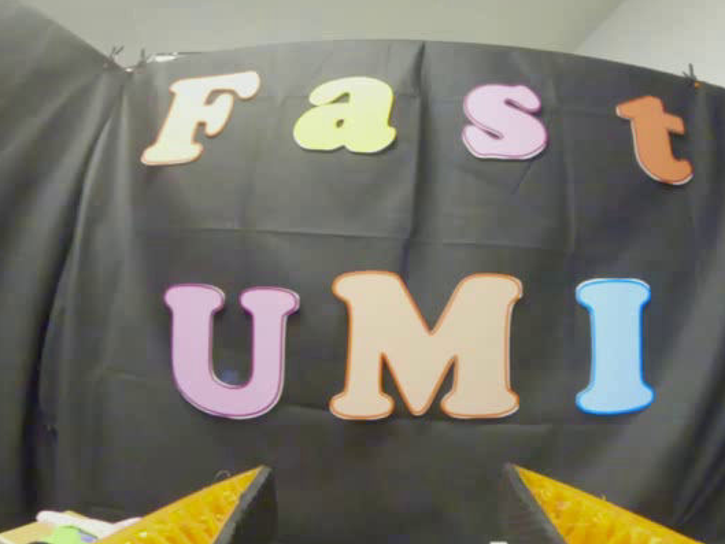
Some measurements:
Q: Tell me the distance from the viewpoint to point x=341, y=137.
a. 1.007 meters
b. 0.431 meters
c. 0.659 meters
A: a. 1.007 meters
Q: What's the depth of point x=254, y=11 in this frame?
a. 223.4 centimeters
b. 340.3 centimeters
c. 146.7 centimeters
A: a. 223.4 centimeters
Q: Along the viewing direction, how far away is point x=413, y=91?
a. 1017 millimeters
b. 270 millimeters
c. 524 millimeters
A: a. 1017 millimeters
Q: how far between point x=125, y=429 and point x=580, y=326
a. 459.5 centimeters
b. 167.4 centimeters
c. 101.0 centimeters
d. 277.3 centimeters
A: c. 101.0 centimeters
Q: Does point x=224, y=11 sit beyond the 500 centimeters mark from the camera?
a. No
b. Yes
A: a. No
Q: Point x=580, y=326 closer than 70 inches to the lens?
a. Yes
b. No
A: a. Yes
